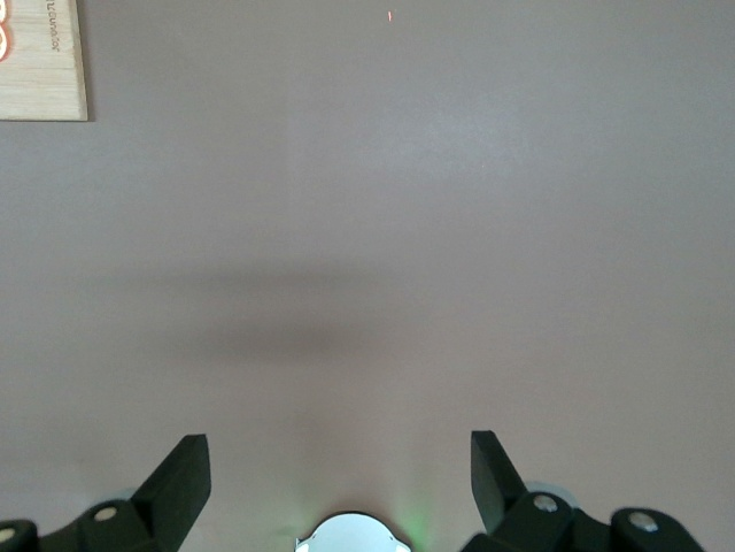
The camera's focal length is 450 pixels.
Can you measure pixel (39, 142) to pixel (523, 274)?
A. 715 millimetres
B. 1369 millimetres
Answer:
A.
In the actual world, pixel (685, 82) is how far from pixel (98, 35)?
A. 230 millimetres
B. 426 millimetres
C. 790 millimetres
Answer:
C.
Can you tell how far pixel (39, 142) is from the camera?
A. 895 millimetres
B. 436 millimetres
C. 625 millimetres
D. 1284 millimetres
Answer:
C.
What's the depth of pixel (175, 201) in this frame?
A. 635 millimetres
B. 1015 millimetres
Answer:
A.
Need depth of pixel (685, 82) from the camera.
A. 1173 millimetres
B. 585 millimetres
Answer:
B.
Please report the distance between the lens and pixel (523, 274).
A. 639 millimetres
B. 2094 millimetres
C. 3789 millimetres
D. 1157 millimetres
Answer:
A.
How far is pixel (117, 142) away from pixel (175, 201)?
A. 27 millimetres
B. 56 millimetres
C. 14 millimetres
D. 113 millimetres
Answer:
D.
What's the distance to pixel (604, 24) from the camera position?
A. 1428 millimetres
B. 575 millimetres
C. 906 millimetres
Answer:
B.
